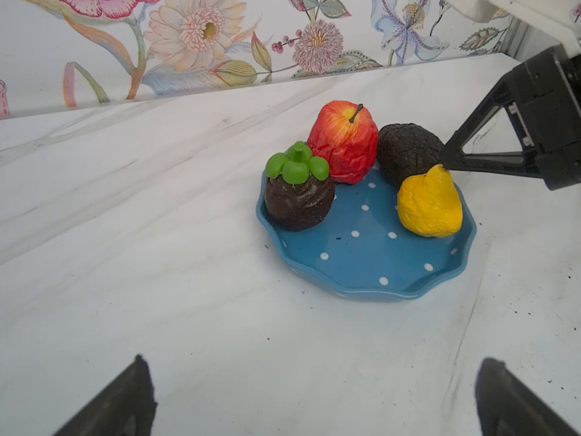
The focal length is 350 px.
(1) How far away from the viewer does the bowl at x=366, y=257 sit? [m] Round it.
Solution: 0.29 metres
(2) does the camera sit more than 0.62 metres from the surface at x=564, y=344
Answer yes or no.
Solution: No
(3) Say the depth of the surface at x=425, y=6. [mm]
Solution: 573 millimetres
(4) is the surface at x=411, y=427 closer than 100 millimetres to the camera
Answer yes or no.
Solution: No
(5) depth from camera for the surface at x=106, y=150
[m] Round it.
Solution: 0.38 metres
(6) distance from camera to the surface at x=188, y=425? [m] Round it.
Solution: 0.22 metres
